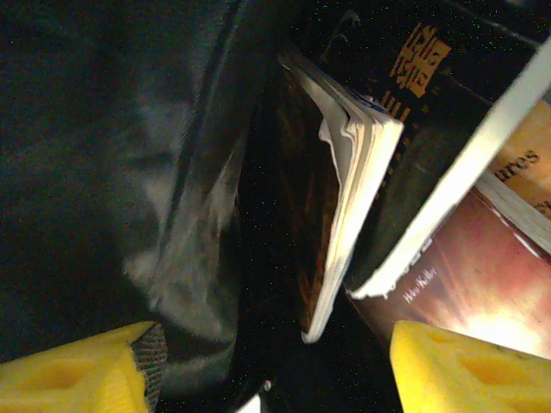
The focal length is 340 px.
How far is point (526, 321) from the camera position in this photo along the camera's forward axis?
14.3 cm

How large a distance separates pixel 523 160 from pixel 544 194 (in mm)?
17

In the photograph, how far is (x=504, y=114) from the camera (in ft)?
0.370

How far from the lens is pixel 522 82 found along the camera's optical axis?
106mm

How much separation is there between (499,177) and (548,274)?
4.6 cm

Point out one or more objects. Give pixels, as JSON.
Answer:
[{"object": "paperback", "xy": [344, 172]}, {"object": "black cover", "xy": [422, 60]}, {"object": "glossy reddish-brown cover", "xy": [465, 275]}]

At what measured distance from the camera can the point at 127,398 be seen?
0.074m

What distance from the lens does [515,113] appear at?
0.112 meters

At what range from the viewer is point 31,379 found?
6.5 cm

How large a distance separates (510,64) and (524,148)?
0.165ft

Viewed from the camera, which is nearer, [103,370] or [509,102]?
[103,370]

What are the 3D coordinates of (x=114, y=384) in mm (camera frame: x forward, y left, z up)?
(68, 33, -35)

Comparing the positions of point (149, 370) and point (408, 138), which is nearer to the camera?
point (149, 370)

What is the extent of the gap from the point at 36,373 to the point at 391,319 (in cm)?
19.0

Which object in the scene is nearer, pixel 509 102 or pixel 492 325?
pixel 509 102

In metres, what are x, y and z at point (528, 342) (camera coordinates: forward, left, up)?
(0.144, -0.108, -0.057)

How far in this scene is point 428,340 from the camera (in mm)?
77

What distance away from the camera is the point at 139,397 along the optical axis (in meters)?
0.080
